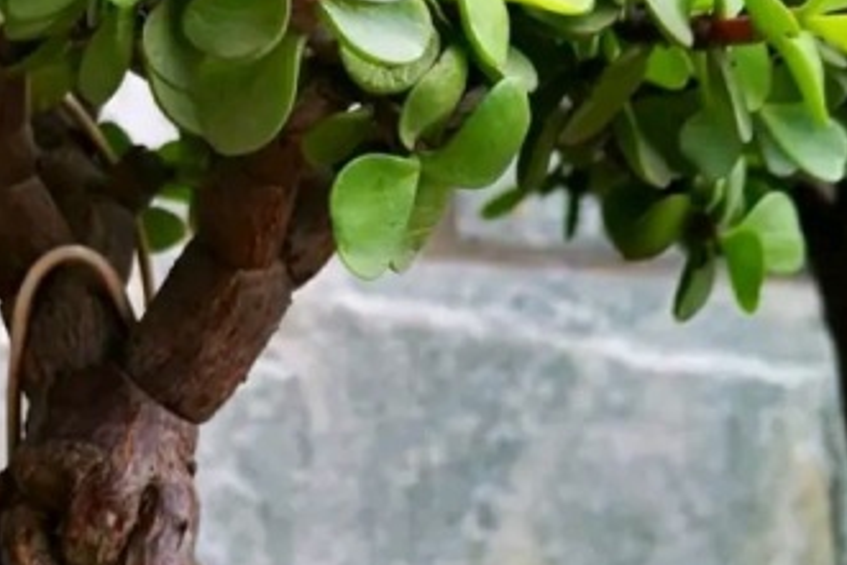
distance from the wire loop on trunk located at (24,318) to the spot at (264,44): 7.8 centimetres
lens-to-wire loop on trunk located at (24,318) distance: 42.2 centimetres
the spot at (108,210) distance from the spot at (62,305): 2.3 centimetres
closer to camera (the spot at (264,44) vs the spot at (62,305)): the spot at (264,44)
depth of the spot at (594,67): 40.2 centimetres
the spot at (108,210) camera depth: 44.9 centimetres
